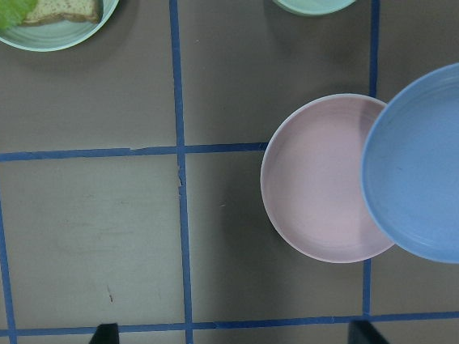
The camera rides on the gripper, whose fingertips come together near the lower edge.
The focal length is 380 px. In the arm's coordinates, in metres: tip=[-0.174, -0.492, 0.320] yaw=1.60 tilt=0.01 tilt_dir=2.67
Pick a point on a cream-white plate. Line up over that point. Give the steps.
Cream-white plate: pixel (60, 36)
Going straight down, the gripper lands at: (212, 214)
Error right in the image ≈ -0.174 m
Error up in the image ≈ 0.220 m
Image right, in the arm's axes = (cos(yaw), sin(yaw)) = (cos(1.60), sin(1.60)) = (-0.029, 1.000)
Image up, in the arm's axes = (-sin(yaw), cos(yaw)) = (-1.000, -0.029)
Move = error right * image right + error up * image up = -0.174 * (-0.029, 1.000) + 0.220 * (-1.000, -0.029) = (-0.215, -0.180) m
Target = tip + move = (-0.174, -0.492) + (-0.215, -0.180) = (-0.389, -0.672) m
Distance to move = sqrt((-0.215)^2 + (-0.180)^2) = 0.280 m
Already lined up (within 0.02 m)? 0.280 >= 0.02, so no
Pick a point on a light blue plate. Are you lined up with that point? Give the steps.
Light blue plate: pixel (411, 150)
Going straight down, the gripper lands at: (212, 214)
Error right in the image ≈ 0.210 m
Error up in the image ≈ 0.076 m
Image right, in the arm's axes = (cos(yaw), sin(yaw)) = (cos(1.60), sin(1.60)) = (-0.029, 1.000)
Image up, in the arm's axes = (-sin(yaw), cos(yaw)) = (-1.000, -0.029)
Move = error right * image right + error up * image up = 0.210 * (-0.029, 1.000) + 0.076 * (-1.000, -0.029) = (-0.082, 0.208) m
Target = tip + move = (-0.174, -0.492) + (-0.082, 0.208) = (-0.256, -0.284) m
Distance to move = sqrt((-0.082)^2 + 0.208^2) = 0.224 m
Lined up (within 0.02 m)? 0.224 >= 0.02, so no
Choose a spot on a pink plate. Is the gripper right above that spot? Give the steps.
Pink plate: pixel (316, 208)
Going straight down, the gripper lands at: (212, 214)
Error right in the image ≈ 0.131 m
Error up in the image ≈ 0.006 m
Image right, in the arm's axes = (cos(yaw), sin(yaw)) = (cos(1.60), sin(1.60)) = (-0.029, 1.000)
Image up, in the arm's axes = (-sin(yaw), cos(yaw)) = (-1.000, -0.029)
Move = error right * image right + error up * image up = 0.131 * (-0.029, 1.000) + 0.006 * (-1.000, -0.029) = (-0.010, 0.131) m
Target = tip + move = (-0.174, -0.492) + (-0.010, 0.131) = (-0.184, -0.361) m
Distance to move = sqrt((-0.010)^2 + 0.131^2) = 0.131 m
Lined up (within 0.02 m)? 0.131 >= 0.02, so no
